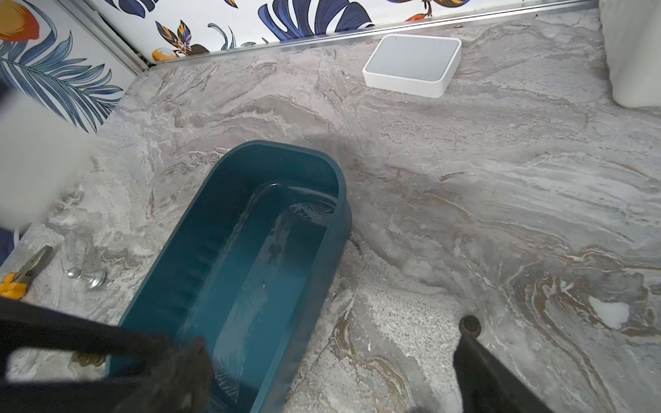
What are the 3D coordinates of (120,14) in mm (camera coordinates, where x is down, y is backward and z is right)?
(-395, -614, -462)

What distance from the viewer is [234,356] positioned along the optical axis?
28.4 centimetres

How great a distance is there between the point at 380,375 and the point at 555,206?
19.6 centimetres

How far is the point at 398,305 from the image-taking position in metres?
0.25

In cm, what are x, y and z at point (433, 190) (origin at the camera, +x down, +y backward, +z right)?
(-1.6, -28.5, 10.3)

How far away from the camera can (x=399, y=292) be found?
256 mm

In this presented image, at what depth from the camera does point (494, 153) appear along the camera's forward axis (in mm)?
279

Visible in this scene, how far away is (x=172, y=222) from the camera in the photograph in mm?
396

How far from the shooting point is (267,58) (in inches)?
19.62

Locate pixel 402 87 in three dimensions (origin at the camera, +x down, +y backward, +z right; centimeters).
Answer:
(-13.8, -34.6, 8.8)

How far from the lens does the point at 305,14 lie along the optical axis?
1.579 ft

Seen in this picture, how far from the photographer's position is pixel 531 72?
11.91 inches

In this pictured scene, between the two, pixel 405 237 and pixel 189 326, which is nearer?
pixel 405 237

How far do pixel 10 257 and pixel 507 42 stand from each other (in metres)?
0.83

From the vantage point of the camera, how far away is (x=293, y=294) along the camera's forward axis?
29.0cm

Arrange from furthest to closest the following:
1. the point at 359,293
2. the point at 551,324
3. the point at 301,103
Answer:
1. the point at 301,103
2. the point at 359,293
3. the point at 551,324

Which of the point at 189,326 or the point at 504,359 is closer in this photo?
the point at 504,359

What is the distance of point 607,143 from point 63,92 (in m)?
0.91

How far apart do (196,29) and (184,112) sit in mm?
200

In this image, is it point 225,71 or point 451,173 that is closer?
point 451,173

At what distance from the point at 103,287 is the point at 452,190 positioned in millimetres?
446

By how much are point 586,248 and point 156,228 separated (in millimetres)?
475

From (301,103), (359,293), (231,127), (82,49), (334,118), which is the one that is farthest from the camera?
(82,49)
